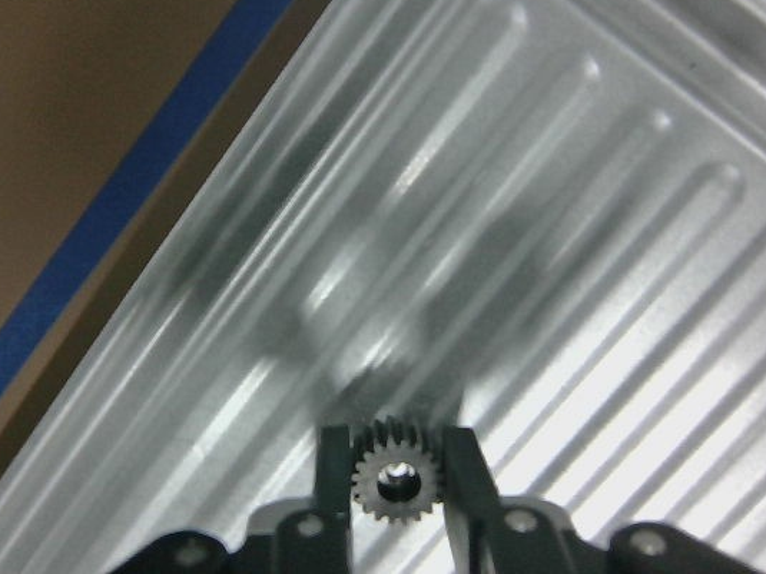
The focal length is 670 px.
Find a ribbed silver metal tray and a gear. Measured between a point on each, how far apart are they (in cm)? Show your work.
Ribbed silver metal tray: pixel (504, 208), depth: about 14.8 cm
Gear: pixel (395, 470), depth: about 15.5 cm
Offset across the image: about 6.5 cm
Depth offset = 15.5 - 14.8 = 0.7 cm
Distance = sqrt(offset across the image^2 + depth offset^2) = sqrt(6.5^2 + 0.7^2) = 6.5 cm
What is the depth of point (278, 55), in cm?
14.8
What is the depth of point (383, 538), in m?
0.162
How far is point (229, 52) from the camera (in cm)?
14.9
